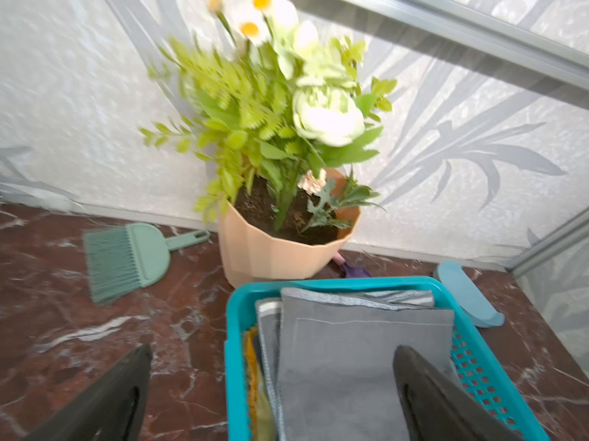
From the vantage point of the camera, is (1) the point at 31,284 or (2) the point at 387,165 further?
(2) the point at 387,165

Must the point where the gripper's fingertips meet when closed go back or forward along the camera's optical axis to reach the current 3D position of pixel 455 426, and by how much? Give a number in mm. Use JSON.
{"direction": "back", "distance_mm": 27}

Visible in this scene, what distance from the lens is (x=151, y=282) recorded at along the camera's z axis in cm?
36.5

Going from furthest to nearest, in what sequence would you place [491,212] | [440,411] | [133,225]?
1. [491,212]
2. [133,225]
3. [440,411]

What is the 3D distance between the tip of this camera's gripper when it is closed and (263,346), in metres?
0.214

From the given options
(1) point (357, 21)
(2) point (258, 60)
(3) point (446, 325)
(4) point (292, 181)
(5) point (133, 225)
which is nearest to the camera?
(2) point (258, 60)

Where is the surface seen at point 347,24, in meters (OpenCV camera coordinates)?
(0.064, -0.227, 0.312)

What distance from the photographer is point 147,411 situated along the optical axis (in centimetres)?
27.8

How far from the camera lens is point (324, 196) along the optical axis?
0.352m

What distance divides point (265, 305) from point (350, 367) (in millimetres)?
136

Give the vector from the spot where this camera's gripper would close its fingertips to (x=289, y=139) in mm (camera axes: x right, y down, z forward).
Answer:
(5, -115, 117)

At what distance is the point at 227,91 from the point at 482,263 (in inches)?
30.72

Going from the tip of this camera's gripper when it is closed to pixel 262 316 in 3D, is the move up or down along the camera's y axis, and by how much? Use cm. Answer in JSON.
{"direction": "down", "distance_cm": 5.7}

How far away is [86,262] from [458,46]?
60.6 cm

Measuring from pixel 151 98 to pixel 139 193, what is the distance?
180 millimetres

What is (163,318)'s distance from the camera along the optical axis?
0.346 metres

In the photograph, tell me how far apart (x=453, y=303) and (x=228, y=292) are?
0.355m

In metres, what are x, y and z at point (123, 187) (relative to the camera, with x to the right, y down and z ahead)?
(-0.316, -0.057, 0.425)

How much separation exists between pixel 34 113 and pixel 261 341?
17.23 inches

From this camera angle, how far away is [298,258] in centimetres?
28.6

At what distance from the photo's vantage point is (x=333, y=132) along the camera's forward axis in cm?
18.1

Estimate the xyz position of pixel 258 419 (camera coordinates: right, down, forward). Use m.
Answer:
(-0.041, 0.209, 0.275)

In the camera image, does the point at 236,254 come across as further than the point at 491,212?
No

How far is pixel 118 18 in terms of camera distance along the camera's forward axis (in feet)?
0.881

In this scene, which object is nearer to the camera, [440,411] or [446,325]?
[440,411]

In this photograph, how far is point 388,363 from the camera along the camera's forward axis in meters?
0.349

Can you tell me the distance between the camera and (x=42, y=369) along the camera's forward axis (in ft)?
0.871
